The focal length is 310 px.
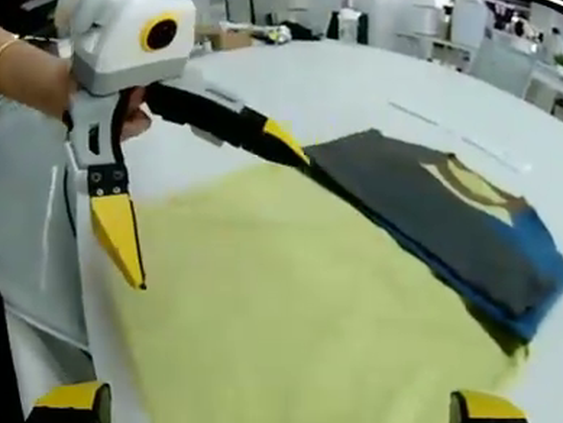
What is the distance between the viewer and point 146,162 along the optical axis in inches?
16.23

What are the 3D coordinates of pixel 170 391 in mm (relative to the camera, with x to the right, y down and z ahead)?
(-72, 114, 164)

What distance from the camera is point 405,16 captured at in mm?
2239

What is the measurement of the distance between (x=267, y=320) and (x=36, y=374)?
0.18 m

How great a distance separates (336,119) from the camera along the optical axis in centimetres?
48.8

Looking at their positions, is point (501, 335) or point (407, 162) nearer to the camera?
point (501, 335)

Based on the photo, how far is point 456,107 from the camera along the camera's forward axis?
0.57 m

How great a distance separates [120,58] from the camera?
148 mm

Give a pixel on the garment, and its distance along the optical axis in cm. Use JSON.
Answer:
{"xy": [446, 218], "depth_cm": 27.9}

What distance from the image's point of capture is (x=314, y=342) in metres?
0.19

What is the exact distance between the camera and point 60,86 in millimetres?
171

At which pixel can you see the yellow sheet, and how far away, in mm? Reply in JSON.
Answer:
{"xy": [287, 326], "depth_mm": 202}

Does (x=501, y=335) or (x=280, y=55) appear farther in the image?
(x=280, y=55)

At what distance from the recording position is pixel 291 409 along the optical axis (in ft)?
0.51

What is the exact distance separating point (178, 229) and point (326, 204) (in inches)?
5.83

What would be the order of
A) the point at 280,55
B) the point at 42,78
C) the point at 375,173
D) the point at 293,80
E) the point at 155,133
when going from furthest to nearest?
the point at 280,55
the point at 293,80
the point at 155,133
the point at 375,173
the point at 42,78

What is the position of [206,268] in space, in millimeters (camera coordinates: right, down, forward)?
(-63, 47, 248)

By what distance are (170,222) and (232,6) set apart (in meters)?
6.48

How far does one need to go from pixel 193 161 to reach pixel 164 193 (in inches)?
2.90
